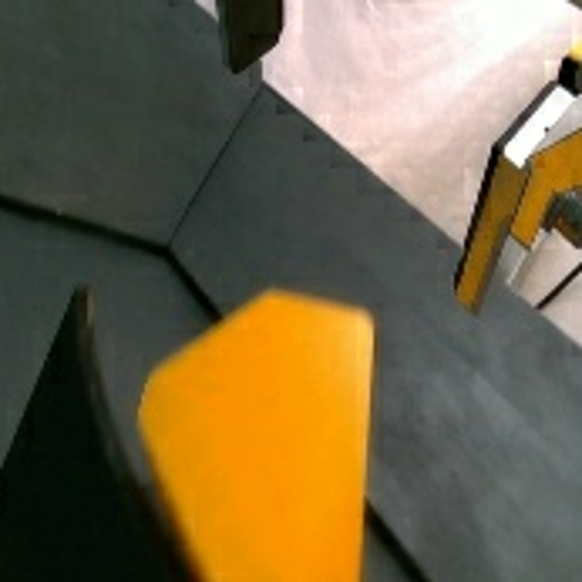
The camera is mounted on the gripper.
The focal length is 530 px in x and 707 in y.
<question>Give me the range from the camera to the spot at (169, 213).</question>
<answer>Its depth is about 47.7 cm.</answer>
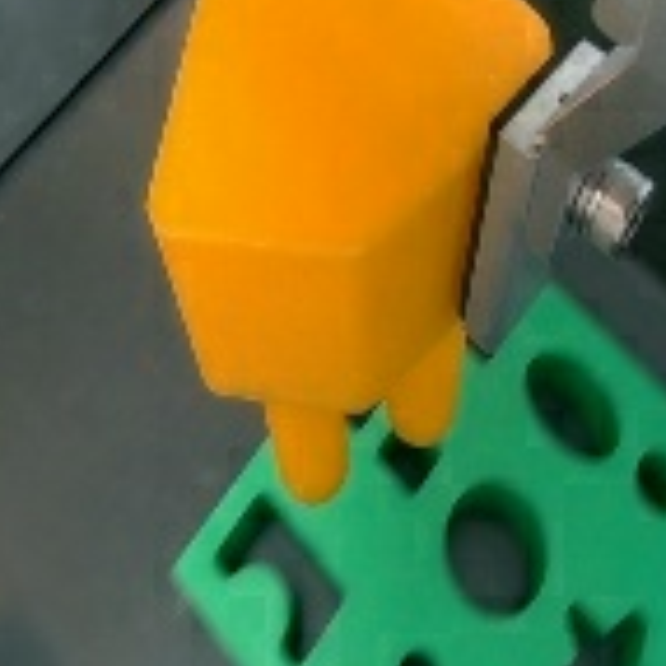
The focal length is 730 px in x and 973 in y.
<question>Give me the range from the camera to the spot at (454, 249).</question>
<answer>Its depth is about 12.4 cm.</answer>
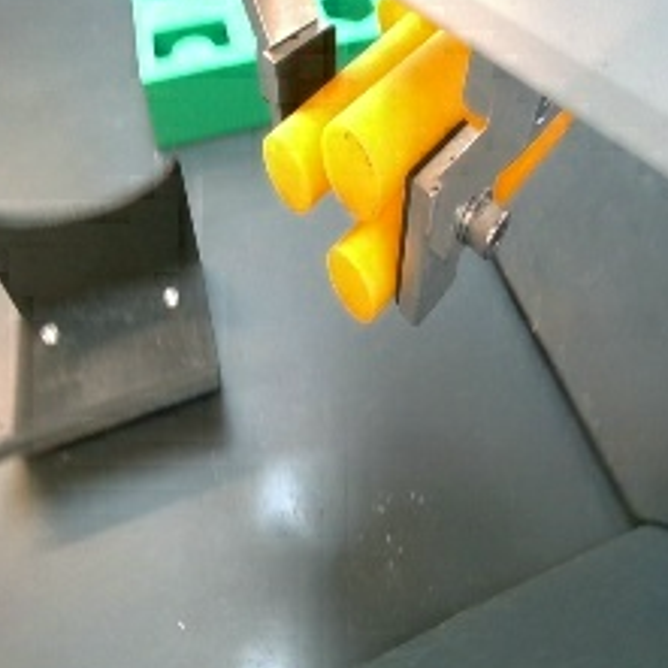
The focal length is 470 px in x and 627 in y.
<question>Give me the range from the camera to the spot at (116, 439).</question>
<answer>Its depth is about 27.9 cm.</answer>
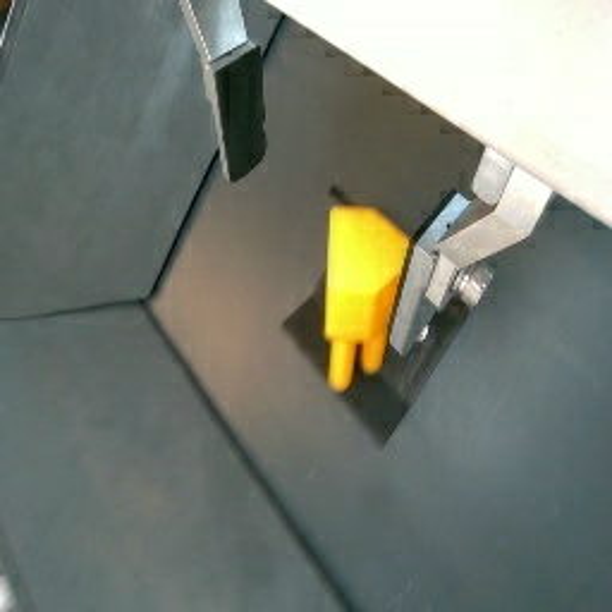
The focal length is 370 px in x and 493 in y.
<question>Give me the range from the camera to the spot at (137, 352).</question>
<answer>Its depth is about 43.6 cm.</answer>
